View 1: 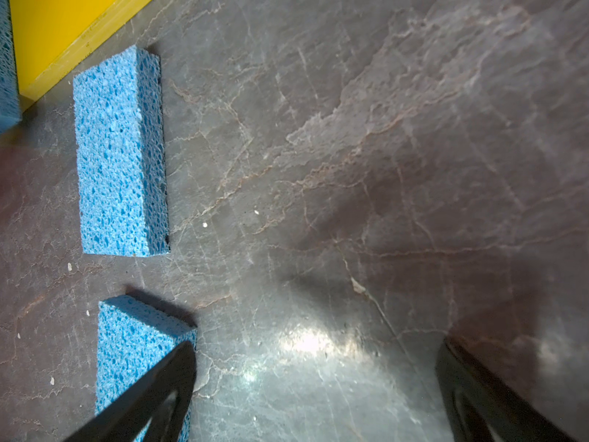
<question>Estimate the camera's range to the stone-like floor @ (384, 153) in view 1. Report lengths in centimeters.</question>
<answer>10.1 cm</answer>
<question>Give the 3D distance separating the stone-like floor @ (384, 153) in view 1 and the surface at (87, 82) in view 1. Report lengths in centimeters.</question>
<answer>20.5 cm</answer>
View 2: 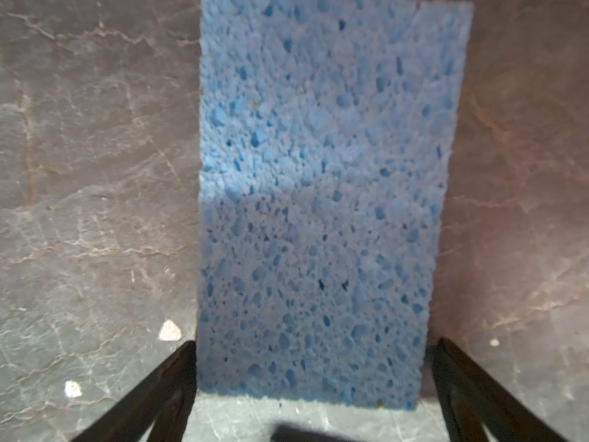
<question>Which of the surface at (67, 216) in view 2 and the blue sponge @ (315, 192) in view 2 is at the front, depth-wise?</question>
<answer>the blue sponge @ (315, 192) in view 2</answer>
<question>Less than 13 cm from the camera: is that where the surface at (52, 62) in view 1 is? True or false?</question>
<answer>false</answer>
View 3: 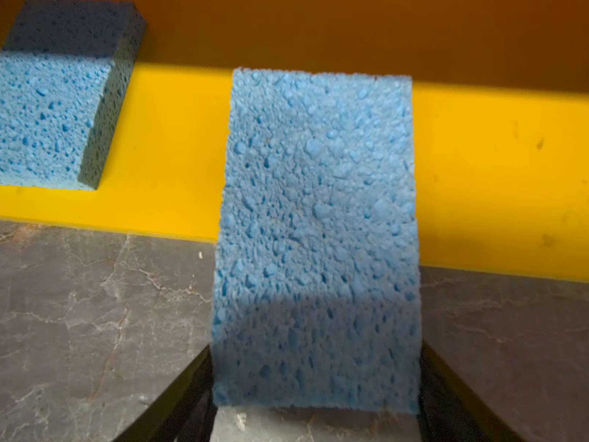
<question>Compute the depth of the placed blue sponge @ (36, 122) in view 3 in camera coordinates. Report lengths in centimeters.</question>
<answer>14.7 cm</answer>
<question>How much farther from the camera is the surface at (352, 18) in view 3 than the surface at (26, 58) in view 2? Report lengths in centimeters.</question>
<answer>7.4 cm</answer>
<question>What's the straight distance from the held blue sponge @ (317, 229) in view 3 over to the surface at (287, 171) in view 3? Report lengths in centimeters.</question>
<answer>2.4 cm</answer>
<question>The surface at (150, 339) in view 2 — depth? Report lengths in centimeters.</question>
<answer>10.3 cm</answer>
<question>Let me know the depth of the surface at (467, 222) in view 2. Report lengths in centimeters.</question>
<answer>8.6 cm</answer>
